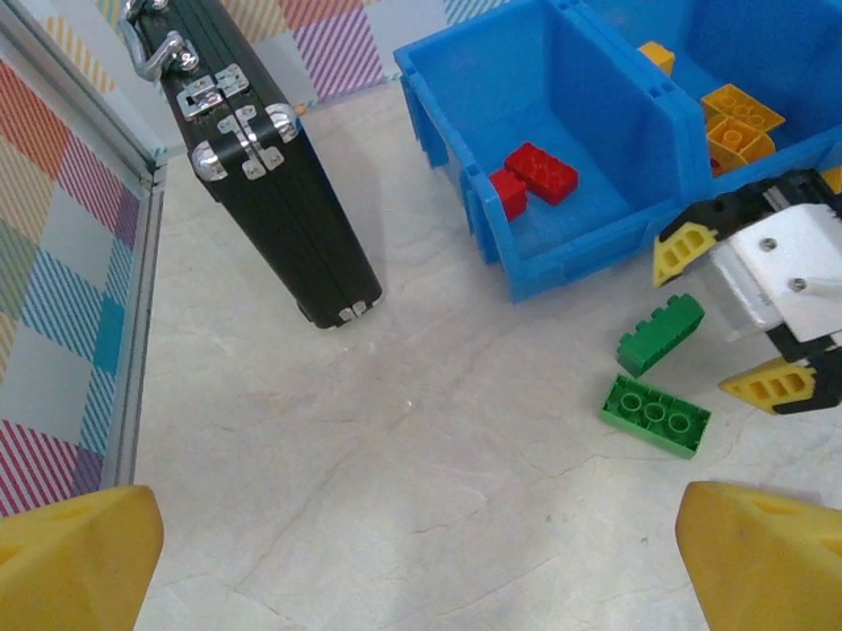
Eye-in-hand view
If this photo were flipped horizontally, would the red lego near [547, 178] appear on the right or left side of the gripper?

left

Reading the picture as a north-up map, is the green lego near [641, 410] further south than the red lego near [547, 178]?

yes

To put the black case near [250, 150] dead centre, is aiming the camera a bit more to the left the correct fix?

yes

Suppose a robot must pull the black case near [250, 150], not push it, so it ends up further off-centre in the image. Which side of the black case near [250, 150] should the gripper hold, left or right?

left

